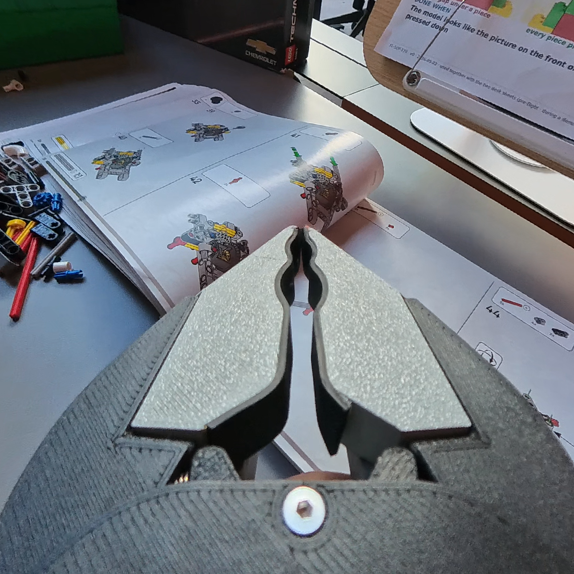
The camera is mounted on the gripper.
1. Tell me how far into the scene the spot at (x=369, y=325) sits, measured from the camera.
Depth: 8.7 cm.
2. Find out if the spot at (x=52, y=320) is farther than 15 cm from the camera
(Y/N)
Y
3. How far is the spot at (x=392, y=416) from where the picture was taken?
Somewhere near 6.7 cm.
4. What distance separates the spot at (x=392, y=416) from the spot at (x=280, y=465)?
It's about 13.4 cm.
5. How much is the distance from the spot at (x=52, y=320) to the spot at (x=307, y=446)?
Close to 16.4 cm.
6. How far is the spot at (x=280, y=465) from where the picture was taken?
I'd say 18.3 cm.
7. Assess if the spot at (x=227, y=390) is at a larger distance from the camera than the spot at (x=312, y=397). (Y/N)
N
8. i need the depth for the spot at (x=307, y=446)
Around 18.5 cm.
